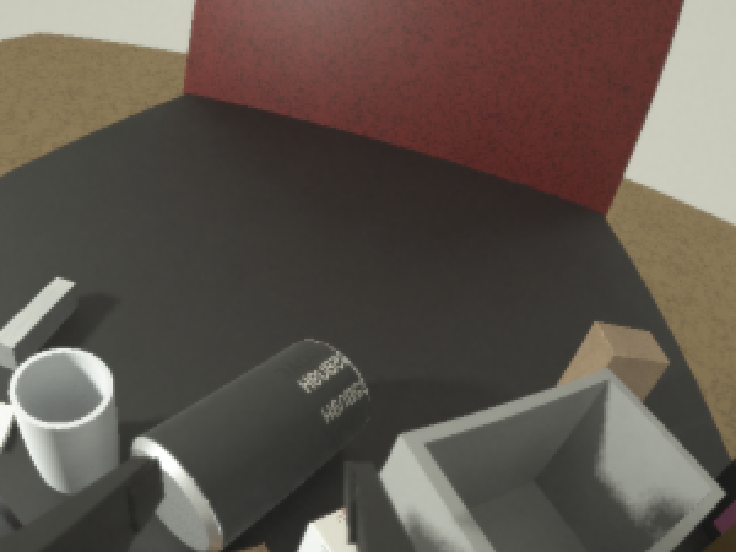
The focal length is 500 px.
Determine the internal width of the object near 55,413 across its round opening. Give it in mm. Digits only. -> 47
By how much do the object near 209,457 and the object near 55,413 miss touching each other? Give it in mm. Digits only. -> 12
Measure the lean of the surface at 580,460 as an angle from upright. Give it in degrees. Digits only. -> 0
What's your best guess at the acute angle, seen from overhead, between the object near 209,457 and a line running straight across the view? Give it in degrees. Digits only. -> 55
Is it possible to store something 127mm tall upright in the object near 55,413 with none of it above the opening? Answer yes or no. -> no
